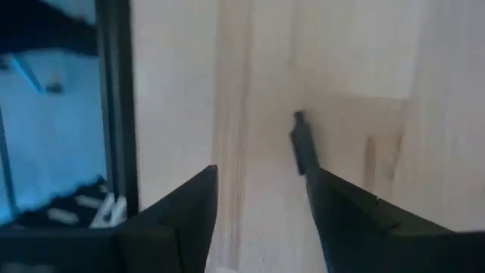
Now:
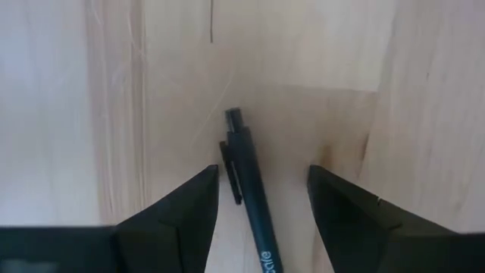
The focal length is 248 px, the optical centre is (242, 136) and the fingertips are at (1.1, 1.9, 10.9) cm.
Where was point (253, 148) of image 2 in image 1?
[313, 136]
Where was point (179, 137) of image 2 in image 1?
[266, 130]
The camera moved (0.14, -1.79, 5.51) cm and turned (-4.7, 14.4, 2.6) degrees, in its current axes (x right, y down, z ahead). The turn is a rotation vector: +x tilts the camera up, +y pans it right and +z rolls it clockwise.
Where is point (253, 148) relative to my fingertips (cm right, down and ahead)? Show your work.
In image 1: (313, 136)
Lens distortion: small
Without the rotation = (313, 136) rotated by (4.7, -14.4, -2.6) degrees = (248, 114)
Shift in y = 114 - 148 = -34 px
Pixels from centre = 114 - 136 = -22 px
Depth = (focal length * move down - pixels from centre * move ahead) / shift = (248 * (-1.79) - (-22) * 5.51) / (-34) = (-443.92 - (-121.22)) / (-34) = -322.7 / (-34) = 9.5 cm
Right of the camera = (x - centre x) * depth / focal length = (253 - 242) * 9.5 / 248 = 0.4 cm
Down from the camera = (y - centre y) * depth / focal length = (148 - 136) * 9.5 / 248 = 0.5 cm
From the fingertips = (right, down, depth) - fingertips = (0.4, 0.5, 9.5) - (1.1, 1.9, 10.9) = (-0.7, -1.4, -1.4) cm
Would the fingertips close on that exact spot? no
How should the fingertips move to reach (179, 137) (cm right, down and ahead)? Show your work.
In image 1: (266, 130)
Lens distortion: small
Without the rotation = (266, 130) rotated by (4.7, -14.4, -2.6) degrees = (202, 110)
Shift in y = 110 - 137 = -27 px
Pixels from centre = 110 - 136 = -26 px
Depth = (focal length * move down - pixels from centre * move ahead) / shift = (248 * (-1.79) - (-26) * 5.51) / (-27) = (-443.92 - (-143.26)) / (-27) = -300.66 / (-27) = 11.1 cm
Right of the camera = (x - centre x) * depth / focal length = (179 - 242) * 11.1 / 248 = -2.8 cm
Down from the camera = (y - centre y) * depth / focal length = (137 - 136) * 11.1 / 248 = 0.0 cm
From the fingertips = (right, down, depth) - fingertips = (-2.8, 0.0, 11.1) - (1.1, 1.9, 10.9) = (-3.9, -1.9, 0.2) cm
Would the fingertips close on that exact spot? maybe
